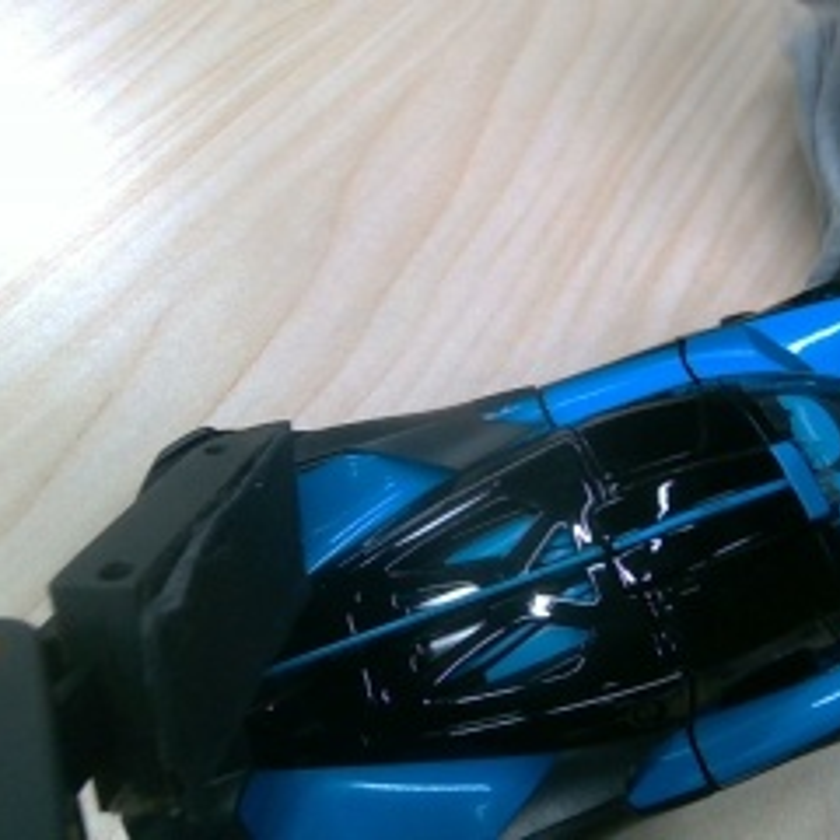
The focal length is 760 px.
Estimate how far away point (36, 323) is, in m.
0.148
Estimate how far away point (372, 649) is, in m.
0.085
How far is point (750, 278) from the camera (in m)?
0.165
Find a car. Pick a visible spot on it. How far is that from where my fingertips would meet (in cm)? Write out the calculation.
Where the fingertips would meet: at (576, 470), depth ~ 11.4 cm
Car: at (589, 635), depth ~ 8.6 cm
Forward = object depth - fingertip depth = 8.6 - 11.4 = -2.8 cm
Right of the fingertips ~ -0.1 cm
Down from the fingertips ~ 1.7 cm
Distance = sqrt(forward**2 + right**2 + down**2) = sqrt((-2.8)**2 + (-0.1)**2 + 1.7**2) = 3.3 cm
